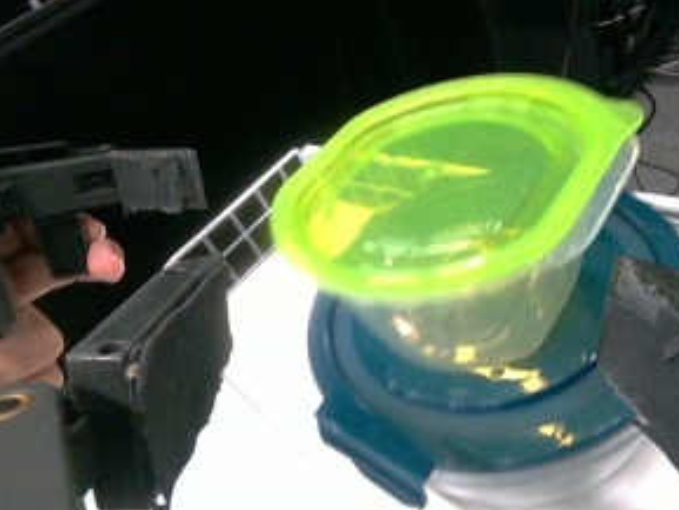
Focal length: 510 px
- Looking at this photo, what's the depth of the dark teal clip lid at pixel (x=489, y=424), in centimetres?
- 15.8 cm from the camera.
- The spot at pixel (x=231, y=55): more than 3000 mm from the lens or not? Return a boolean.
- false
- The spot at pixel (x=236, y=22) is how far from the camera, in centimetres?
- Roughly 121.2 cm from the viewpoint.
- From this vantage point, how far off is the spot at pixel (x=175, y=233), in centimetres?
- Roughly 113.6 cm from the viewpoint.
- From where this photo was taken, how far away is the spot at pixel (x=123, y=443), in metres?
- The camera is 0.062 m from the spot at pixel (x=123, y=443).
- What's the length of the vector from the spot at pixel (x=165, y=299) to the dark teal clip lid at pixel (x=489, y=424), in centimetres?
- It's about 12.3 cm.
